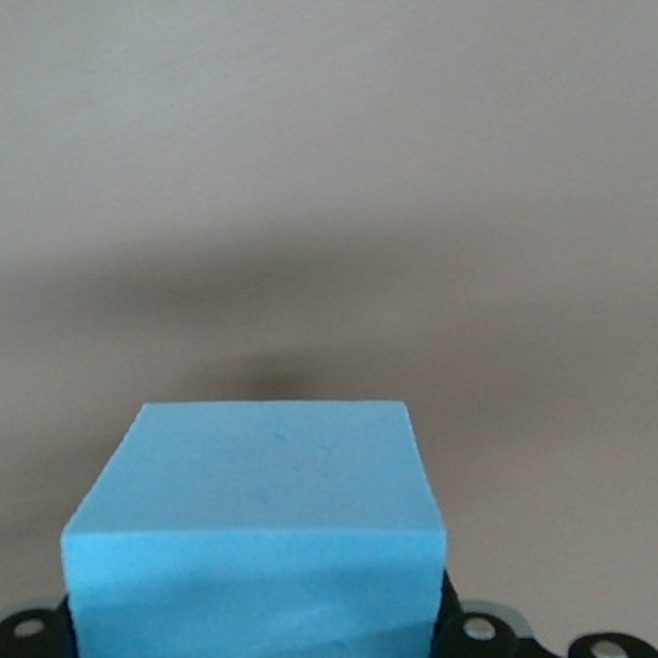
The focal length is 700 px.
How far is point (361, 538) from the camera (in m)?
0.12
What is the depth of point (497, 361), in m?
0.28
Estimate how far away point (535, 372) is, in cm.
28.1
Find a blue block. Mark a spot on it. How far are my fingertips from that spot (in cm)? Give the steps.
Where the fingertips would meet: pixel (272, 559), depth ≈ 16.4 cm
Blue block: pixel (257, 544), depth ≈ 11.9 cm
Forward = object depth − fingertip depth = 11.9 − 16.4 = -4.5 cm
Right of the fingertips ≈ 0.0 cm
Down from the fingertips ≈ -2.0 cm
Distance = √(forward² + right² + down²) = √((-4.5)² + 0.0² + (-2.0)²) = 4.9 cm
